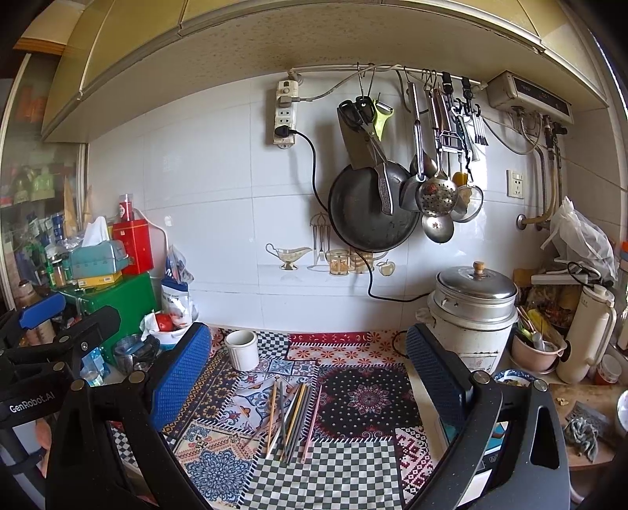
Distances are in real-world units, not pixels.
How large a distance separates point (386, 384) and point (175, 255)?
748 mm

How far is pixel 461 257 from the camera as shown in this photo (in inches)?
24.68

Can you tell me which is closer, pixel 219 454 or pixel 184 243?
pixel 219 454

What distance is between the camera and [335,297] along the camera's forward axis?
2.330 feet

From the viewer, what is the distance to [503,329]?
39.4 centimetres

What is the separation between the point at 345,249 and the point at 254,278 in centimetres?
28.9

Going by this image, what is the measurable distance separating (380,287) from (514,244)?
501 mm

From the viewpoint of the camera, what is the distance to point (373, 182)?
1.727 ft

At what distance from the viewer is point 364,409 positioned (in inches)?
18.48

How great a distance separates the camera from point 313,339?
73.9 centimetres

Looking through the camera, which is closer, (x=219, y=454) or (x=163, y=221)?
(x=219, y=454)

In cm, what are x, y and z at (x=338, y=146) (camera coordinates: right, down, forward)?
(8.5, -30.4, 59.9)

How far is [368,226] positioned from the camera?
1.867 feet

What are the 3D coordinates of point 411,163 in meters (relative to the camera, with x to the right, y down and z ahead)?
(0.261, -0.238, 0.528)

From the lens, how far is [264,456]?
1.152 feet

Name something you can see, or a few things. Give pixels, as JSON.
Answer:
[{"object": "pink bowl", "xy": [535, 352]}, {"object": "white thermos", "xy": [589, 333]}]

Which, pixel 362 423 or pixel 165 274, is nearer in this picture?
pixel 362 423

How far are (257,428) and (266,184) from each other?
0.62 m
